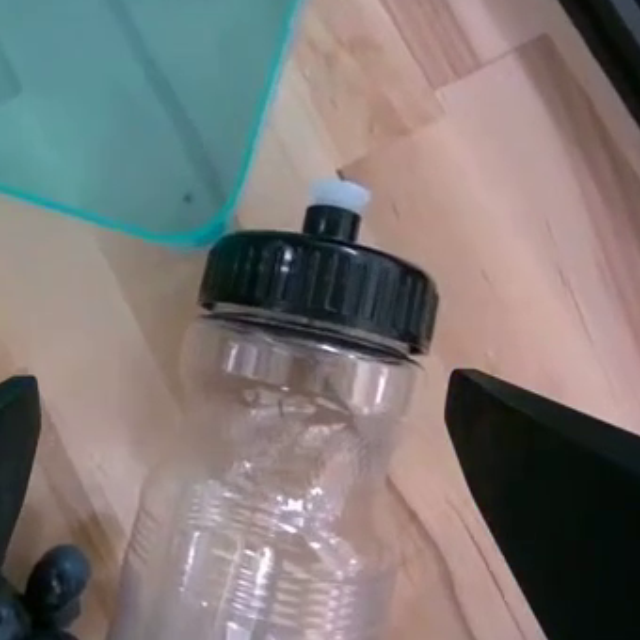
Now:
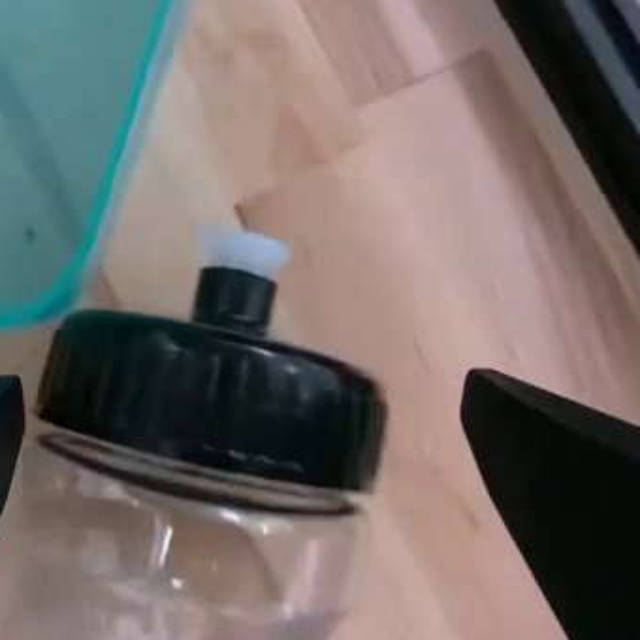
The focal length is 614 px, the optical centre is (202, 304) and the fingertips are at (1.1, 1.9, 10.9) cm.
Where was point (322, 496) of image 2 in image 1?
[389, 344]
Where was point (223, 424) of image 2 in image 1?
[322, 292]
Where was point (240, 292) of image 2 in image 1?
[333, 222]
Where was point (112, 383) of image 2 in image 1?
[252, 271]
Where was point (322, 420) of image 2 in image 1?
[387, 292]
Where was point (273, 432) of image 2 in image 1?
[355, 297]
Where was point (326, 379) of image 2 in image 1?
[390, 267]
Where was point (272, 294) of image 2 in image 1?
[357, 223]
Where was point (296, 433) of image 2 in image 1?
[370, 299]
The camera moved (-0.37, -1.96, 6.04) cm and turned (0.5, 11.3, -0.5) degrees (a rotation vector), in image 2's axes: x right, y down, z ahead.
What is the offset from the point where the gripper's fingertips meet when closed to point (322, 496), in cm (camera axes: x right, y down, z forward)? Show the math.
Match in image 1: (389, 344)
Lens distortion: small
Without the rotation = (389, 344) rotated by (-0.5, -11.3, 0.5) degrees = (262, 349)
Parallax in y = 349 − 496 = -147 px
Pixels from centre = 349 − 304 = 45 px
Depth = (focal length × move down − pixels from centre × move ahead) ÷ parallax = (614 × (-1.96) − 45 × 6.04) ÷ (-147) = (-1203.44 − 271.8) ÷ (-147) = -1475.24 ÷ (-147) = 10.0 cm
Right of the camera = (x − centre x) × depth ÷ focal length = (322 − 202) × 10.0 ÷ 614 = 2.0 cm
Down from the camera = (y − centre y) × depth ÷ focal length = (496 − 304) × 10.0 ÷ 614 = 3.1 cm
Offset = (right, down, depth) − fingertips = (2.0, 3.1, 10.0) − (1.1, 1.9, 10.9) = (0.9, 1.2, -0.9) cm
Is that point where the fingertips would close? yes
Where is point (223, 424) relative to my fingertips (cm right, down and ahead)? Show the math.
Match in image 1: (322, 292)
Lens distortion: small
Without the rotation = (322, 292) rotated by (-0.5, -11.3, 0.5) degrees = (199, 298)
Parallax in y = 298 − 424 = -126 px
Pixels from centre = 298 − 304 = -6 px
Depth = (focal length × move down − pixels from centre × move ahead) ÷ parallax = (614 × (-1.96) − (-6) × 6.04) ÷ (-126) = (-1203.44 − (-36.24)) ÷ (-126) = -1167.2 ÷ (-126) = 9.3 cm
Right of the camera = (x − centre x) × depth ÷ focal length = (223 − 202) × 9.3 ÷ 614 = 0.3 cm
Down from the camera = (y − centre y) × depth ÷ focal length = (424 − 304) × 9.3 ÷ 614 = 1.8 cm
Offset = (right, down, depth) − fingertips = (0.3, 1.8, 9.3) − (1.1, 1.9, 10.9) = (-0.8, -0.1, -1.6) cm
Is that point where the fingertips would close? yes
